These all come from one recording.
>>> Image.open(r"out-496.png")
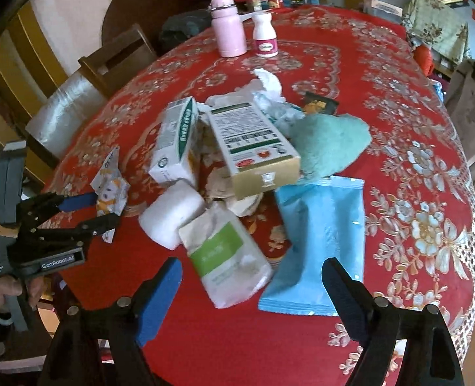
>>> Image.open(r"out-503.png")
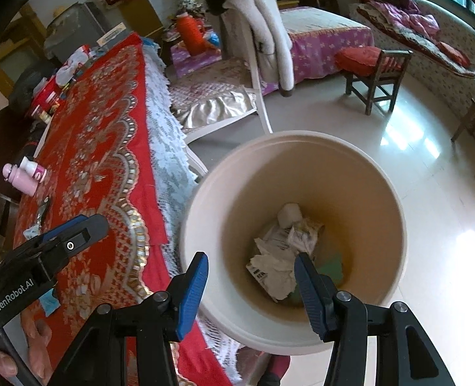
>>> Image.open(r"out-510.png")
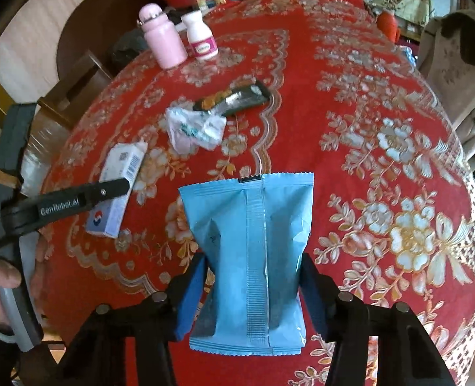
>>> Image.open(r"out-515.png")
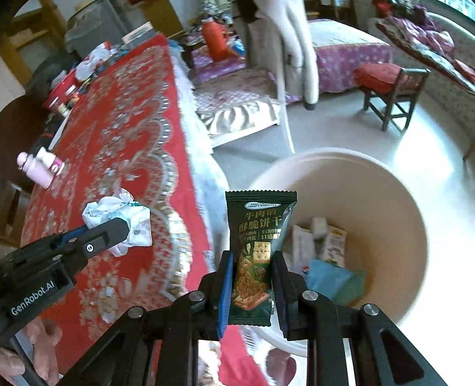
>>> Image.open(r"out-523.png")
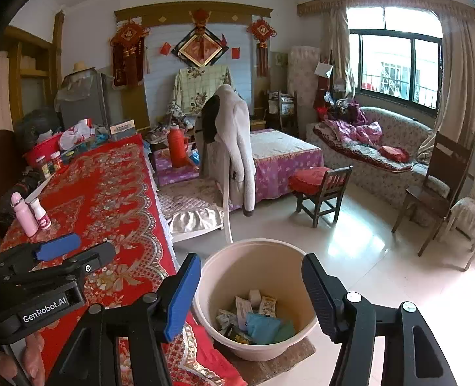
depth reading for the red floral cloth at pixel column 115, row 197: 23.1 in
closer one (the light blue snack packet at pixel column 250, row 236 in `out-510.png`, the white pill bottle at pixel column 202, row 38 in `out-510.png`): the light blue snack packet
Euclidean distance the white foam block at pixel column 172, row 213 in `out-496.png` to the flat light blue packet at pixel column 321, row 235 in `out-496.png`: 4.8 in
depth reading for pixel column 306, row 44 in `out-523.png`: 113.6 in
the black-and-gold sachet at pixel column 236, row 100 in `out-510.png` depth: 8.2 in
